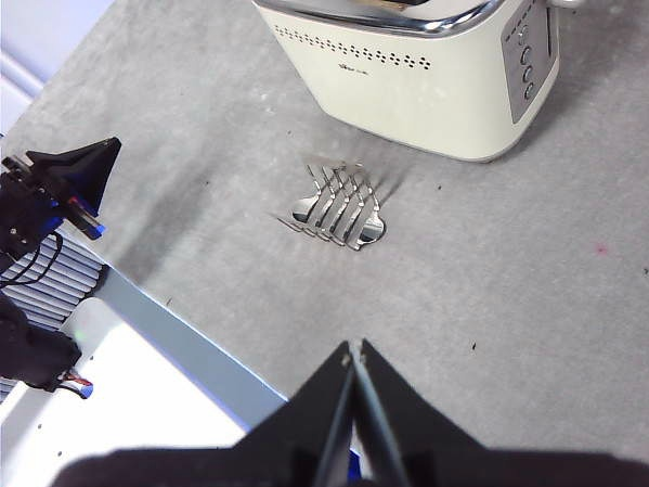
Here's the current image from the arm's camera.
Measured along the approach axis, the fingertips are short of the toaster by 295 mm.
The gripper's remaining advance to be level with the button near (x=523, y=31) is 301 mm.
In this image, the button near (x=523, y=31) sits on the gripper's right.
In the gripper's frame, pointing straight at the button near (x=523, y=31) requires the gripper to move up.
